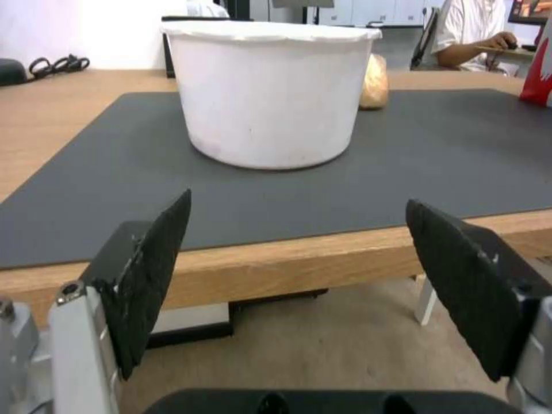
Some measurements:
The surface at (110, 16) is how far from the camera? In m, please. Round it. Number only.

0.70

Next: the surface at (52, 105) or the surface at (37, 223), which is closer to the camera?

surface at (37, 223)

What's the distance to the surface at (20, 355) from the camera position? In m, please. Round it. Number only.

0.07

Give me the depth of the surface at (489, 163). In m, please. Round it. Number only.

0.33

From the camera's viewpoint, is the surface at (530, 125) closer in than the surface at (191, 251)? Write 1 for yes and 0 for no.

0

